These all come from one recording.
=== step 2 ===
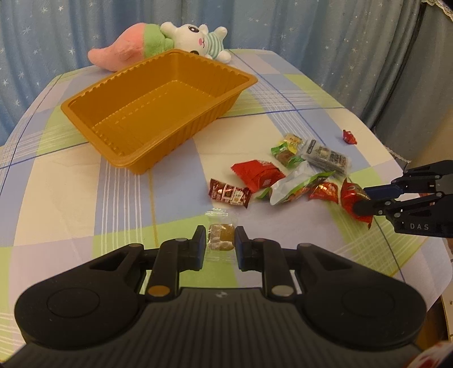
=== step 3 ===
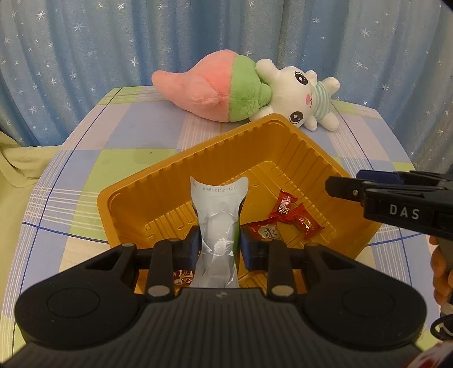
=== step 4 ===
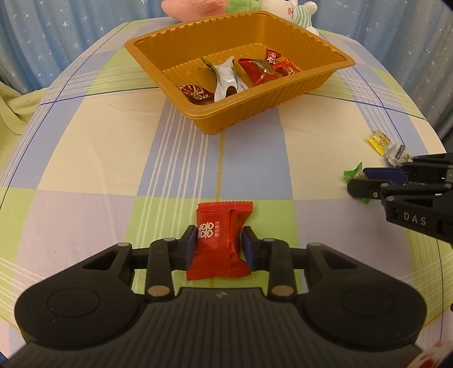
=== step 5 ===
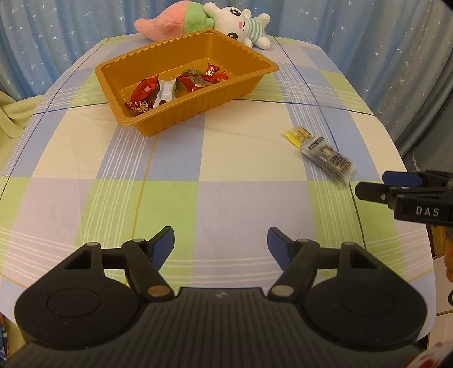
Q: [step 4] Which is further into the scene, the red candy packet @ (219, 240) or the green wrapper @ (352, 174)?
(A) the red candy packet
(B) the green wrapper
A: (B) the green wrapper
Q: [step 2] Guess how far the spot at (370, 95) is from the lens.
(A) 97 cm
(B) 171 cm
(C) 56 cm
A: (A) 97 cm
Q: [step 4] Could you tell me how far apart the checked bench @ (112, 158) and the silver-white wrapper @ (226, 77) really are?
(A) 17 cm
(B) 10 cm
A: (A) 17 cm
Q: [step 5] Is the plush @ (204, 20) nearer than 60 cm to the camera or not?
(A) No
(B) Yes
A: (B) Yes
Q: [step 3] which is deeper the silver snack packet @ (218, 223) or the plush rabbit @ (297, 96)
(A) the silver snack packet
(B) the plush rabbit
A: (B) the plush rabbit
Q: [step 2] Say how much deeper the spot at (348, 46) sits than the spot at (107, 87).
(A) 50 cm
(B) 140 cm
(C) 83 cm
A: (A) 50 cm
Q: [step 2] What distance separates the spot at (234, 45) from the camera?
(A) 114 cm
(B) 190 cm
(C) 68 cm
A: (C) 68 cm
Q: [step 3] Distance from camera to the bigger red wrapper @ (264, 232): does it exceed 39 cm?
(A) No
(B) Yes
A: (A) No
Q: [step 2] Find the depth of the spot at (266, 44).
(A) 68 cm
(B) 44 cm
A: (A) 68 cm
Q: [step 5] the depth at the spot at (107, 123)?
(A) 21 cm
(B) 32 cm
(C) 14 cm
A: (B) 32 cm
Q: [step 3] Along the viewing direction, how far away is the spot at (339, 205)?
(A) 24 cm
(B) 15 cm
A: (A) 24 cm
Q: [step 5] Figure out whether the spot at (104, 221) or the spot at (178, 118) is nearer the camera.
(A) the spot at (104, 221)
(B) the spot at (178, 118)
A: (A) the spot at (104, 221)
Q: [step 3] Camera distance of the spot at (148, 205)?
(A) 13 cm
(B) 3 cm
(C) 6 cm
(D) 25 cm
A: (D) 25 cm
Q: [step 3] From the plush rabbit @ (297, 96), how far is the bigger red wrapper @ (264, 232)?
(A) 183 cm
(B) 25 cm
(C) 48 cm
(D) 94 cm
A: (B) 25 cm
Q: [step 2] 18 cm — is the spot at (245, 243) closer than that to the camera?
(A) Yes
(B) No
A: (A) Yes
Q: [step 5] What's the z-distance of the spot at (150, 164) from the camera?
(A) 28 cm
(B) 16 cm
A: (A) 28 cm
